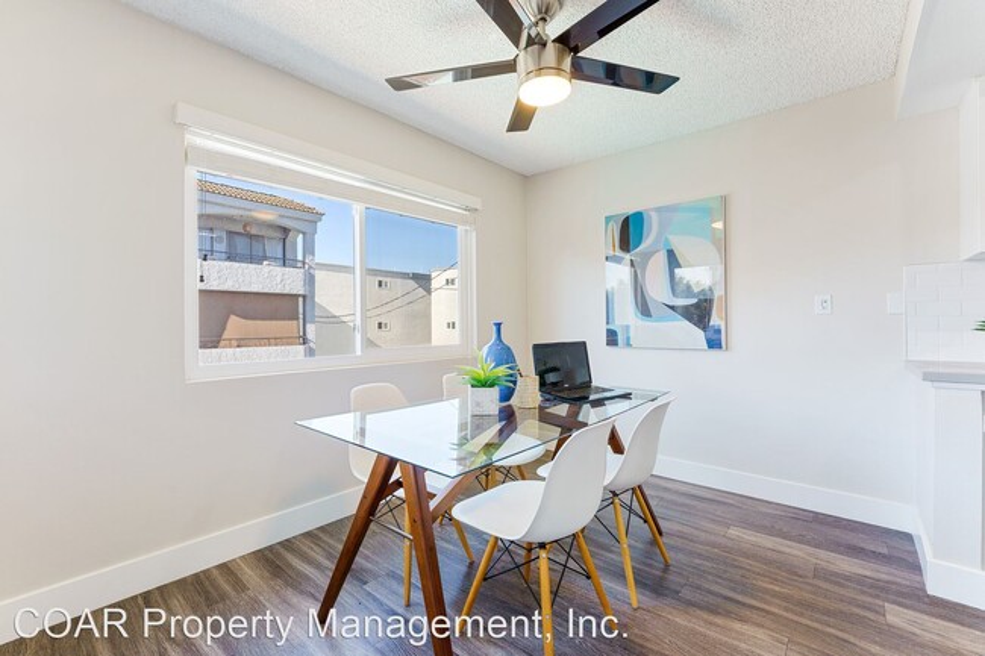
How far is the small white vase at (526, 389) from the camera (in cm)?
209.6
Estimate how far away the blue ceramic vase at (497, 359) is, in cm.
211.9
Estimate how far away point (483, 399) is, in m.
1.943
